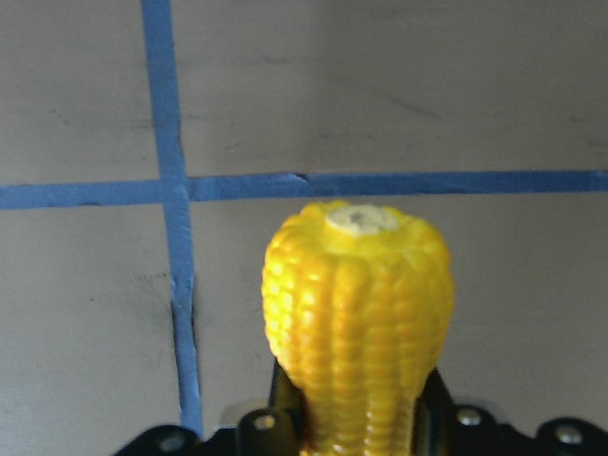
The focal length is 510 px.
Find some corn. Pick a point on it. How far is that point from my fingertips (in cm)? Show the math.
Where the fingertips would meet: pixel (349, 376), depth ≈ 16.0 cm
Corn: pixel (357, 290), depth ≈ 11.1 cm
Ahead = object depth - fingertip depth = 11.1 - 16.0 = -4.9 cm
Right of the fingertips ≈ -0.2 cm
Down from the fingertips ≈ -3.7 cm
Distance = √(ahead² + right² + down²) = √((-4.9)² + (-0.2)² + (-3.7)²) = 6.1 cm
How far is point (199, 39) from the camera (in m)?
0.185
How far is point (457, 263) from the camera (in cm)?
22.6
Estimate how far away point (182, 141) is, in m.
0.198
